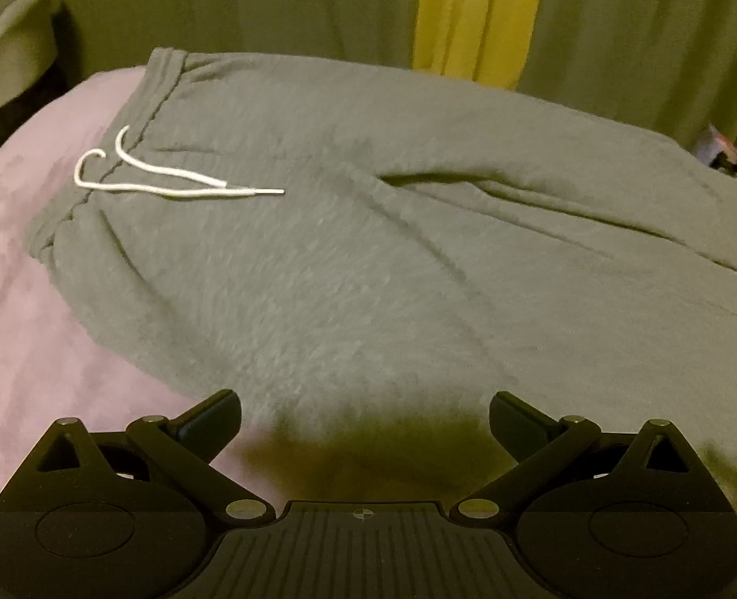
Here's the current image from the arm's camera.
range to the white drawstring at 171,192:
28 centimetres
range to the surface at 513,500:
6 centimetres
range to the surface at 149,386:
21 centimetres
